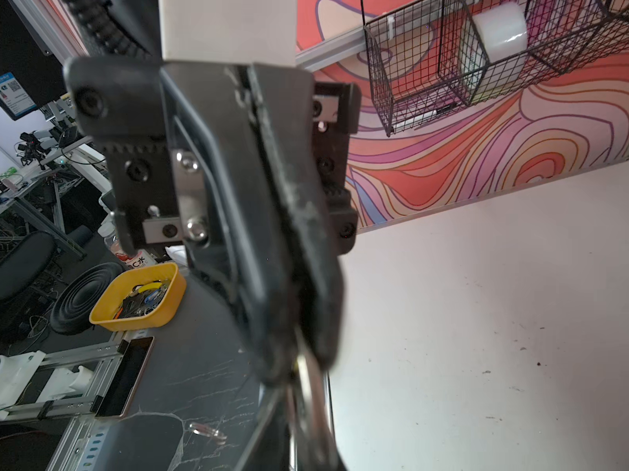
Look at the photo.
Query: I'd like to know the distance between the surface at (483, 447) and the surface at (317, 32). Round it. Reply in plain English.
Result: Roughly 63 cm in a straight line.
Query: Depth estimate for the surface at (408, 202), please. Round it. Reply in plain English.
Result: 71 cm, roughly.
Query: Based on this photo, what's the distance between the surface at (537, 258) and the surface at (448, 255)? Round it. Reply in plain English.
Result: 14 cm
